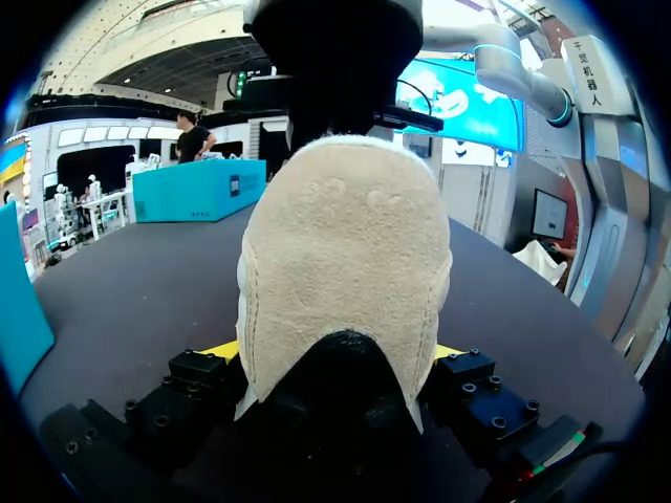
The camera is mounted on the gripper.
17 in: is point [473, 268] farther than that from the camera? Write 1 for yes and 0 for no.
0
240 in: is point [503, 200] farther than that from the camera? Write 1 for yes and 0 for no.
0
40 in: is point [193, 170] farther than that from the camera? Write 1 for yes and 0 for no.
0
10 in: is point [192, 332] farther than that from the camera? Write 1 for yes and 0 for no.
0
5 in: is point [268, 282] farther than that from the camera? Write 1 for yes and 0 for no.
0
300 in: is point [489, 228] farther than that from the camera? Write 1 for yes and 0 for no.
0
